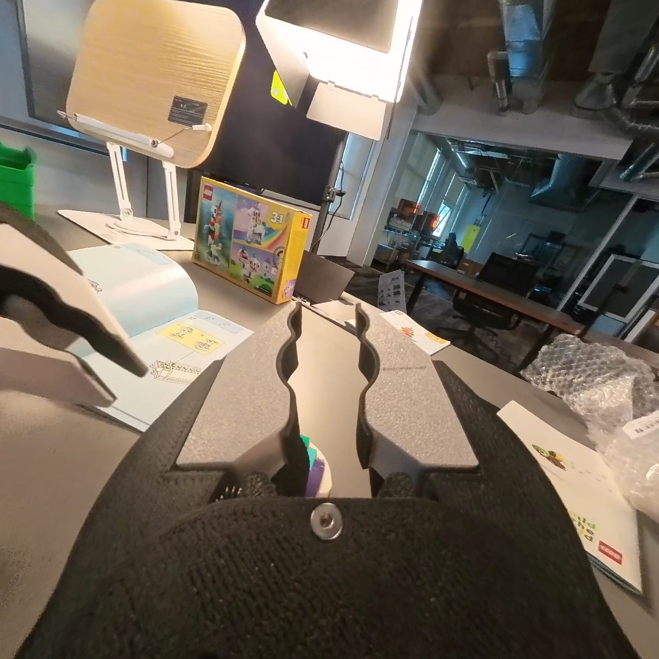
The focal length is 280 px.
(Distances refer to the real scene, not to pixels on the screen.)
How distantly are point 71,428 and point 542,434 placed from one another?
0.434m

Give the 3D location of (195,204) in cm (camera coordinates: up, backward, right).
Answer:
(71.4, -157.3, -76.4)

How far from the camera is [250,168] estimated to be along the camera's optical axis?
1.631 meters

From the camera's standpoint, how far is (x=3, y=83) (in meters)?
1.735

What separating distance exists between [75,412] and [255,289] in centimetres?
29.4

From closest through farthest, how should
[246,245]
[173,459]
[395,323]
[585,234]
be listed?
[173,459], [246,245], [395,323], [585,234]

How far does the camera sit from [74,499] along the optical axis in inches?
5.41

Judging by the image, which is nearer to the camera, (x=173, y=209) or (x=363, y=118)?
(x=173, y=209)

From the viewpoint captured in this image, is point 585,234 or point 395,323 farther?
point 585,234

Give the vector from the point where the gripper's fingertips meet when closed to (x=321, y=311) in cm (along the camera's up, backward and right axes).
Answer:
(1.7, -31.4, -1.3)

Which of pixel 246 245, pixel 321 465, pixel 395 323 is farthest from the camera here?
pixel 395 323

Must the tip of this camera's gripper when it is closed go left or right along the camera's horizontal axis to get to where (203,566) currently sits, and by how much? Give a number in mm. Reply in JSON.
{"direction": "left", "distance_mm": 20}

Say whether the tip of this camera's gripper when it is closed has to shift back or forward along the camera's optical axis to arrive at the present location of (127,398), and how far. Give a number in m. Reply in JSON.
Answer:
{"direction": "forward", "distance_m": 0.044}

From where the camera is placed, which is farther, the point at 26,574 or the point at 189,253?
the point at 189,253

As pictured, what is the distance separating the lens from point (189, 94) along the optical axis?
0.438 m

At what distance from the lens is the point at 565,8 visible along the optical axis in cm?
253.7

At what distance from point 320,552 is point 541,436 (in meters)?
0.371

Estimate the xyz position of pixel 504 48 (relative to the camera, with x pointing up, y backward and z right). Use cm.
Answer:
(332.9, -327.3, 207.0)

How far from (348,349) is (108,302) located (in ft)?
0.842

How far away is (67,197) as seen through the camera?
7.060 ft

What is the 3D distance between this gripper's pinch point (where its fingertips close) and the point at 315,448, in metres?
0.112

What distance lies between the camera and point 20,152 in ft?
1.464

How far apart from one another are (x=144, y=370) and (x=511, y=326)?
3.033 metres

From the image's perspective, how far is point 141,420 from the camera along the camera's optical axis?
186 mm

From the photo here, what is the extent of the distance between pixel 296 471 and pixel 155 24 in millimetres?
705

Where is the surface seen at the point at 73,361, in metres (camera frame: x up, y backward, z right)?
(-0.014, -0.122, -0.113)

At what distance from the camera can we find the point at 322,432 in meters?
0.225
